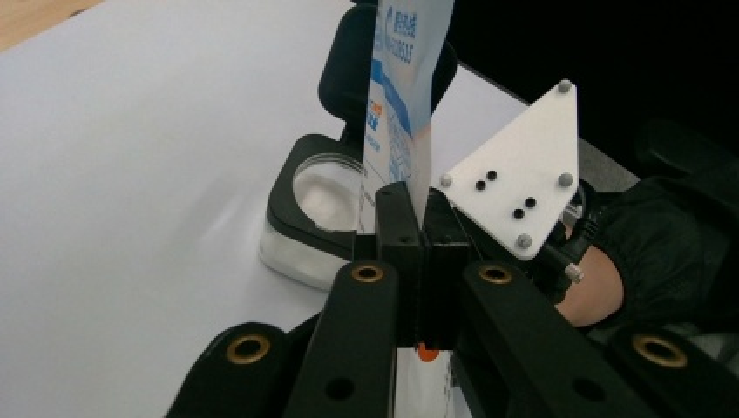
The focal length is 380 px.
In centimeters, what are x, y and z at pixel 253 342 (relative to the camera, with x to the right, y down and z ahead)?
(-1.9, 2.1, 6.1)

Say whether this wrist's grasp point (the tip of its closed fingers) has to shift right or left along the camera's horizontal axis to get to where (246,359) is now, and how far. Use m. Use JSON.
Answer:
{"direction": "left", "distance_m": 0.029}

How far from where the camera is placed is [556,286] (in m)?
0.17

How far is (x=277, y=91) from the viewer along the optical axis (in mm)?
368

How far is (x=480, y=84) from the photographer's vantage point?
483 mm

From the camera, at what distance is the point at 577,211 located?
0.17 meters

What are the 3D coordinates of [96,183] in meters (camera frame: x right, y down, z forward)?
(-0.196, -0.018, 0.270)

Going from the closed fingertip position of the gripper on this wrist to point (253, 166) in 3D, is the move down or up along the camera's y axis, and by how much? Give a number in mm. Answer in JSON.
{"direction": "up", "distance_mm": 38}

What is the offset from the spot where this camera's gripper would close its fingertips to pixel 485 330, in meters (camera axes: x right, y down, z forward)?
(0.010, 0.019, -0.047)

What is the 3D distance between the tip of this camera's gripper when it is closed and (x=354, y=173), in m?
0.15

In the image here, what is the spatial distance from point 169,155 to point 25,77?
4.91 inches

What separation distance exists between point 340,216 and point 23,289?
19.5 cm

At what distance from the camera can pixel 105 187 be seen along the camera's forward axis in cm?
27.1

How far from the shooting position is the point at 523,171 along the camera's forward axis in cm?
16.3

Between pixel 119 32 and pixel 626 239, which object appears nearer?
pixel 626 239

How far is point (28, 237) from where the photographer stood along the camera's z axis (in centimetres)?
24.0

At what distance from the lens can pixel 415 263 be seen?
0.08 m

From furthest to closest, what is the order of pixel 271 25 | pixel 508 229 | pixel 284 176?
pixel 271 25 > pixel 284 176 > pixel 508 229

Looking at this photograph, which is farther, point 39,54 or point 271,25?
point 271,25

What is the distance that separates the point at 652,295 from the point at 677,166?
0.648ft

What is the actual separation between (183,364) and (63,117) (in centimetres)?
21.1

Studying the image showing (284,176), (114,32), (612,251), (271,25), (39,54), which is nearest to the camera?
(284,176)

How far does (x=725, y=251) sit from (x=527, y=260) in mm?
202

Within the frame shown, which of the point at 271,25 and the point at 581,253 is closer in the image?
the point at 581,253

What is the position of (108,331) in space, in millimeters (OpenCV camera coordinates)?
(-159, 75, 229)

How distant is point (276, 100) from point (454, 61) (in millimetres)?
201

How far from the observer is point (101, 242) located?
0.827ft
